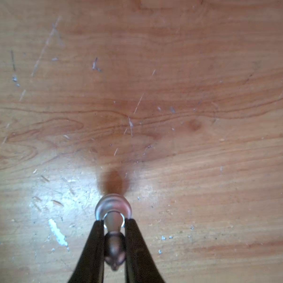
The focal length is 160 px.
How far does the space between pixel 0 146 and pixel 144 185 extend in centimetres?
10.9

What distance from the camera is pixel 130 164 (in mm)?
122

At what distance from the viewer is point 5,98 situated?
9.0cm

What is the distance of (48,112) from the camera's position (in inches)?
3.86

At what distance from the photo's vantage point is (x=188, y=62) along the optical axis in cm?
11.0

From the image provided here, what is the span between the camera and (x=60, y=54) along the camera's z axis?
91 millimetres

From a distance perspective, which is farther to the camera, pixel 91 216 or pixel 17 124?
pixel 91 216

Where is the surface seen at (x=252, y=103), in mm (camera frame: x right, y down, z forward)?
(78, -26, 129)

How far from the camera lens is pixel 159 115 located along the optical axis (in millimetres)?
116

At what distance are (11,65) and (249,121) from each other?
0.554 feet

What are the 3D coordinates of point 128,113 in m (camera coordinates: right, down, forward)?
(-0.010, -0.018, 0.111)

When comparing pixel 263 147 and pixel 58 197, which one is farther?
pixel 263 147

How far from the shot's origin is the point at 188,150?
0.129 meters

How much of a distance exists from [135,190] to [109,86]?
0.076 metres

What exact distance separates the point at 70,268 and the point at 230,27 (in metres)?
0.215

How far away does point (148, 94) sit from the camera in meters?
0.110

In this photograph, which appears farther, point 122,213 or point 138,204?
point 138,204
